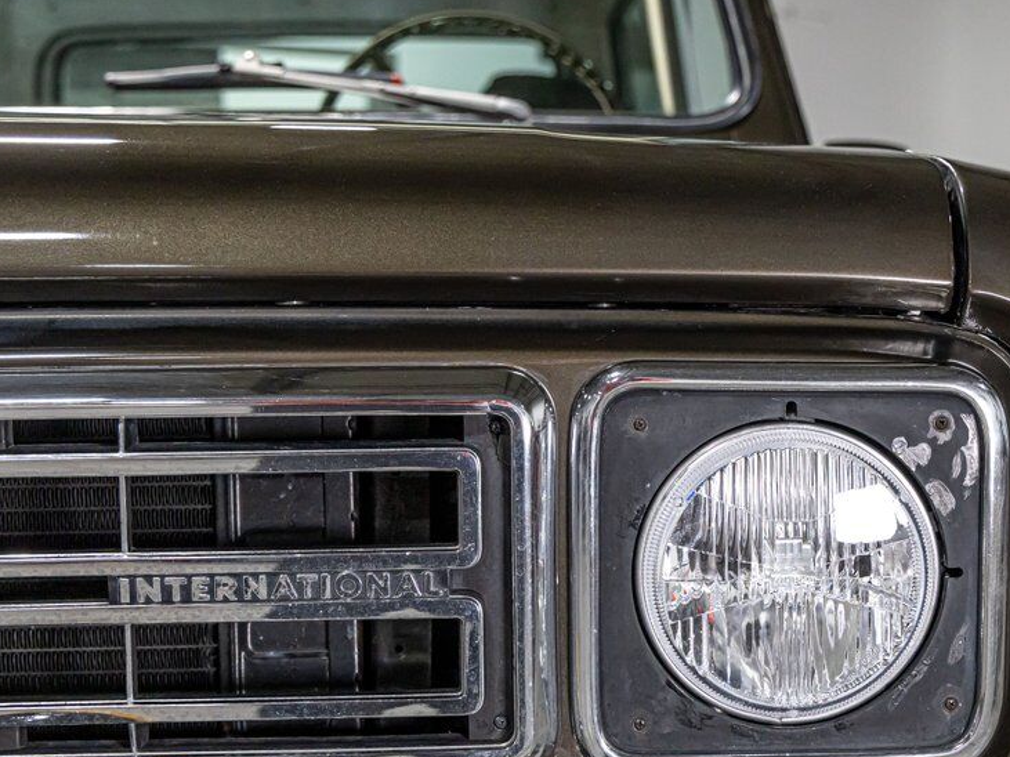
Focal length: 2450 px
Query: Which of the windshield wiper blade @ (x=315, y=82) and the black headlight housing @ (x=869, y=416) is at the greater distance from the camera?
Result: the windshield wiper blade
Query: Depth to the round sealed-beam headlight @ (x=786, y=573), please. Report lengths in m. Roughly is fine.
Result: 1.43 meters
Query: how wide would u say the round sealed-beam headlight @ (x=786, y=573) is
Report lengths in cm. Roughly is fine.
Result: 18 centimeters
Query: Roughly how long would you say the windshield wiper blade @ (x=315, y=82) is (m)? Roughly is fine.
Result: 0.36 meters
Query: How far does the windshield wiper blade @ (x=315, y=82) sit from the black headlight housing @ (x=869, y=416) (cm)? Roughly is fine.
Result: 75 centimeters
